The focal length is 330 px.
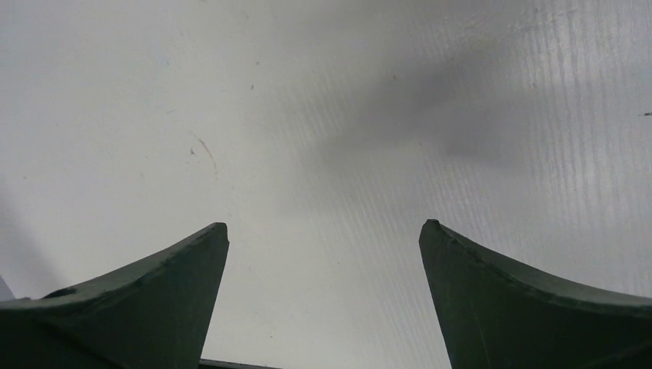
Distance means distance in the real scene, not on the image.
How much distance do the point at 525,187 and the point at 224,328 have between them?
318 mm

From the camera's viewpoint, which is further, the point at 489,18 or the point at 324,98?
the point at 324,98

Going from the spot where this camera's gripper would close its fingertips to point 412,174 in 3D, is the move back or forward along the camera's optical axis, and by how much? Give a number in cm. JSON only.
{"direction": "forward", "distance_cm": 5.5}

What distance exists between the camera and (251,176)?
0.260 m

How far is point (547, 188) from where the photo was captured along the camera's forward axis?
0.176 m

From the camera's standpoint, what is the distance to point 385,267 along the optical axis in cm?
23.8

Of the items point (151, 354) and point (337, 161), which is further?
point (337, 161)

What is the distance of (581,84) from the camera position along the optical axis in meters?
0.154

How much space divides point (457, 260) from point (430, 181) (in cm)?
10.1

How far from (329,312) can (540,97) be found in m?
0.217

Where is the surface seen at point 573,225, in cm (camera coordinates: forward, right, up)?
(17.7, 13.5, -2.3)

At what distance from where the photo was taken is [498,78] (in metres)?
0.167

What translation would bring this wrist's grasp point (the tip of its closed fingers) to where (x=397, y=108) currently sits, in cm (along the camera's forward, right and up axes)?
(4.5, 4.4, 6.1)

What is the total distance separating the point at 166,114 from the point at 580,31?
0.274m

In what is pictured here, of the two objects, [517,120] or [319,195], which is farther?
[319,195]

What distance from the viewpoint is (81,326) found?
2.37 inches

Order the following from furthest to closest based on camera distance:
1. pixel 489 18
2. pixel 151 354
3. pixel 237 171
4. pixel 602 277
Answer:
1. pixel 237 171
2. pixel 602 277
3. pixel 489 18
4. pixel 151 354

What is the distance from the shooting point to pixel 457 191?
0.197 m

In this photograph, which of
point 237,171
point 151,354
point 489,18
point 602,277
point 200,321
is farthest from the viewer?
point 237,171

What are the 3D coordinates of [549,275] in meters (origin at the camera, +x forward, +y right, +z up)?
(0.084, 0.058, -0.024)

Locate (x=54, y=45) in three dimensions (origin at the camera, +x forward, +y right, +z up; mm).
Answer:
(295, -239, 121)

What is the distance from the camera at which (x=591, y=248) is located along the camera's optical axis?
177 mm

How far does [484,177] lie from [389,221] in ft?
0.216

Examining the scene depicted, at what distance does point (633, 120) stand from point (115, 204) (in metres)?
0.414

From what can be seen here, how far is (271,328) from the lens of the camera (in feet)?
1.051

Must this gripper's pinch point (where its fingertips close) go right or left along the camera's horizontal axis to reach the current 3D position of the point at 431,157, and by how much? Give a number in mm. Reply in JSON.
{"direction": "right", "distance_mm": 65}

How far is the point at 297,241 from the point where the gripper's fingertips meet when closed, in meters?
0.120
